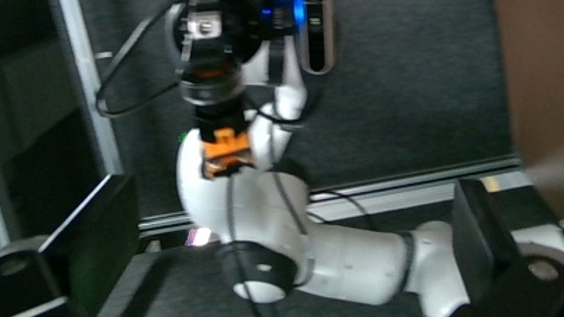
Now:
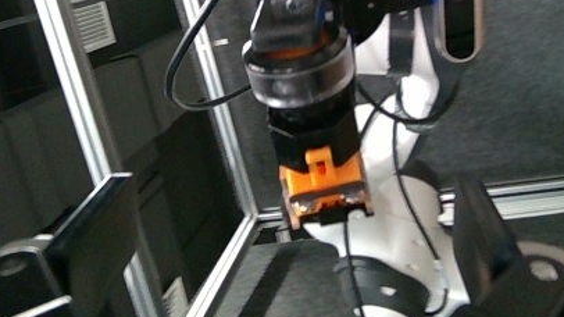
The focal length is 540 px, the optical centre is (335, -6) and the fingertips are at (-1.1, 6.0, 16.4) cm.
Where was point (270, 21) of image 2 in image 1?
[195, 55]
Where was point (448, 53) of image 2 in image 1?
[309, 68]
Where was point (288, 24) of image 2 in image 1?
[206, 56]
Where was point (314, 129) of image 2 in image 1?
[221, 117]
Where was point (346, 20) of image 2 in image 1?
[237, 48]
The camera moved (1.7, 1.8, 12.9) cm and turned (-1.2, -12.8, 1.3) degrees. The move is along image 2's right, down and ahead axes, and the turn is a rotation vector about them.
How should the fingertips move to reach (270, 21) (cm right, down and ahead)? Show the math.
In image 1: (195, 55)
Lens distortion: small
Corrected for the turn = (195, 55) rotated by (1.2, 12.8, -1.3) degrees = (320, 44)
Parallax in x = 320 - 270 = 50 px
Pixels from centre = 320 - 335 = -15 px
Depth = (focal length · move right - pixels from centre · move ahead) / parallax = (540 · 1.7 - (-15) · 12.9) / 50 = (918 - (-193.5)) / 50 = 1111.5 / 50 = 22.2 cm
Right of the camera = (x - centre x) · depth / focal length = (270 - 335) · 22.2 / 540 = -2.7 cm
Down from the camera = (y - centre y) · depth / focal length = (21 - (-6)) · 22.2 / 540 = 1.1 cm
Offset = (right, down, depth) - fingertips = (-2.7, 1.1, 22.2) - (-1.1, 6.0, 16.4) = (-1.6, -4.9, 5.8) cm
Between the fingers? no
